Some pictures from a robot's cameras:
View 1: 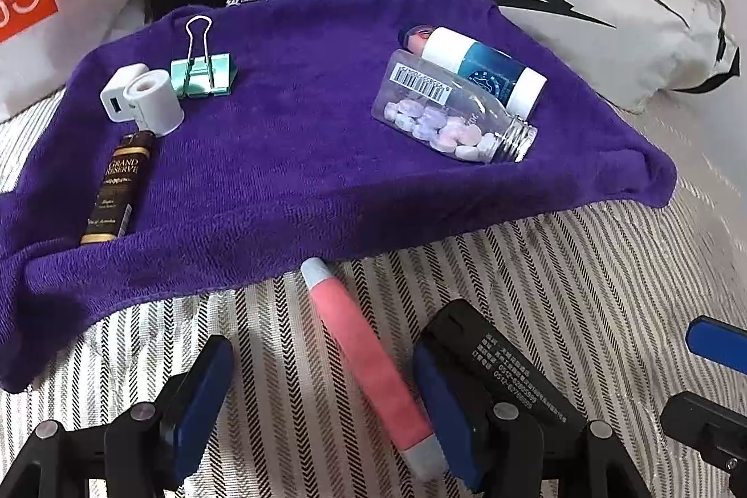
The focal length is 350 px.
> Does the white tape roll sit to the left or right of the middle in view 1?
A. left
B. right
A
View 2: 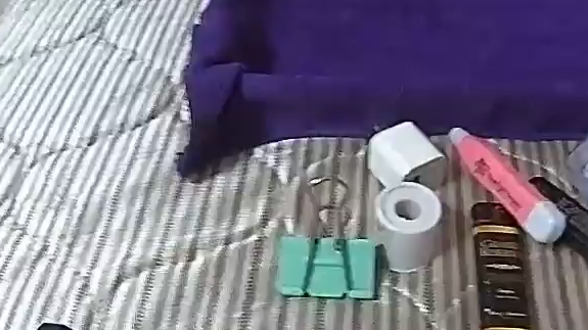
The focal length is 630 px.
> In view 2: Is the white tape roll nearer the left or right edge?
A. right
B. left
A
